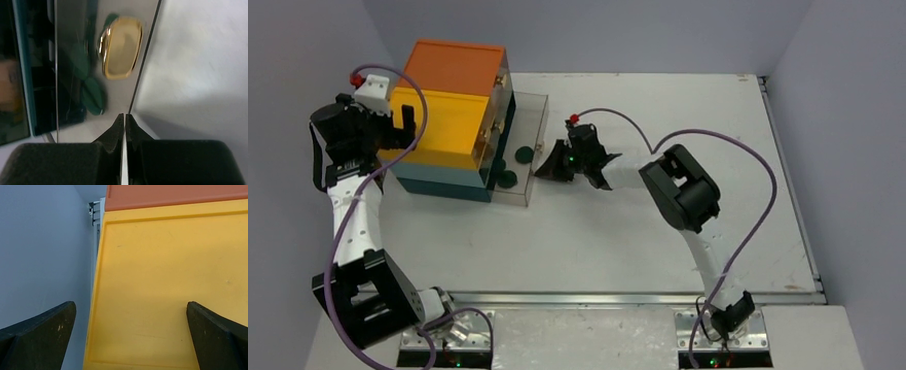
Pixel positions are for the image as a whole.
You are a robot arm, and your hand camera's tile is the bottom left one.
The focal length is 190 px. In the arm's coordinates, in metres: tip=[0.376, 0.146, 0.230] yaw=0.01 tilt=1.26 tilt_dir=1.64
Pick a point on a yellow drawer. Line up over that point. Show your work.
Yellow drawer: pixel (186, 278)
Spot straight below the gripper: (134, 310)
Offset right in the image ≈ 0.045 m
Offset up in the image ≈ 0.026 m
Image right, in the arm's axes = (cos(yaw), sin(yaw)) = (cos(0.01), sin(0.01)) = (1.000, 0.010)
Image up, in the arm's axes = (-sin(yaw), cos(yaw)) = (-0.010, 1.000)
Move = offset right × image right + offset up × image up = 0.045 × (1.000, 0.010) + 0.026 × (-0.010, 1.000) = (0.045, 0.026) m
New position = tip + move = (0.376, 0.146) + (0.045, 0.026) = (0.421, 0.172) m
Length of the move = √(0.045² + 0.026²) = 0.052 m
Already lined up (within 0.02 m)? 0.052 ≥ 0.02, so no
